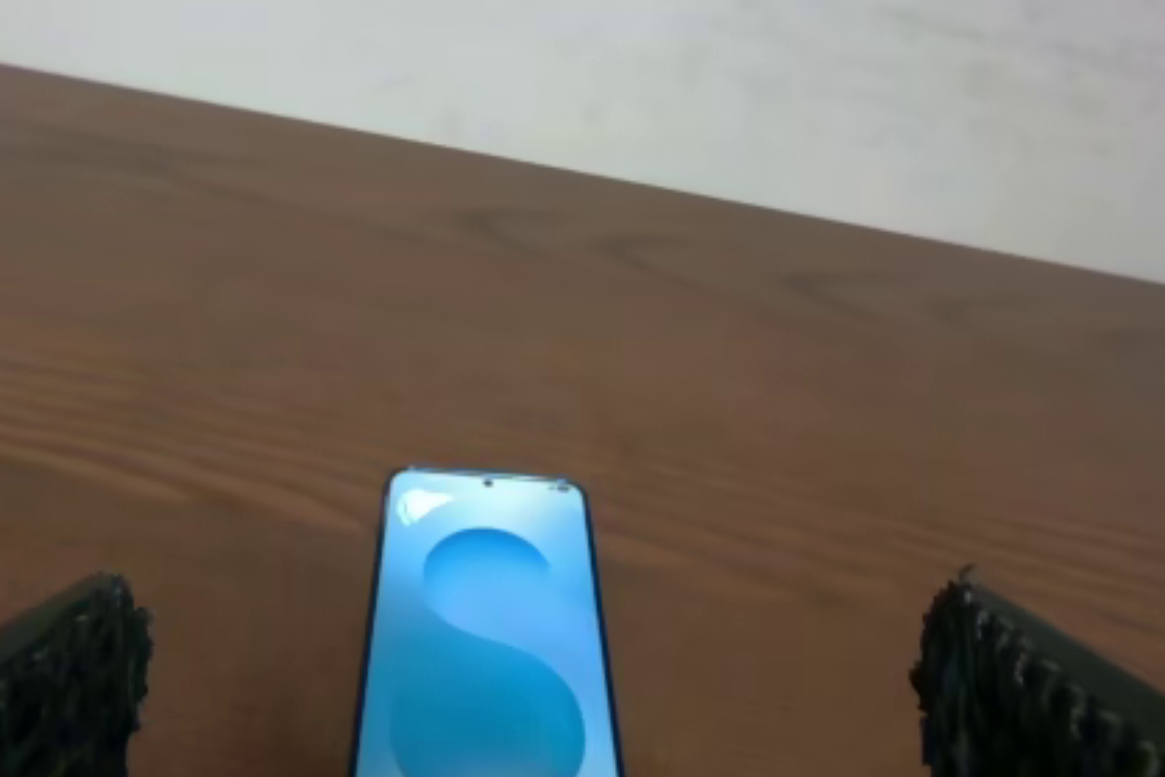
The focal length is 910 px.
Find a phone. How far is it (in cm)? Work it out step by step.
Location: (489, 697)
Edge pixels: (369, 637), (603, 637)
Apparent span = 603 − 369 = 234 px
Physical span ≈ 7.4 cm
Distance = focal length × physical span ÷ apparent span = 910 × 7.4 ÷ 234 = 28.8 cm
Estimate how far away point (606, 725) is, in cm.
26.6
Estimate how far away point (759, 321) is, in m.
0.50
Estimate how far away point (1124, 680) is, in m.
0.07
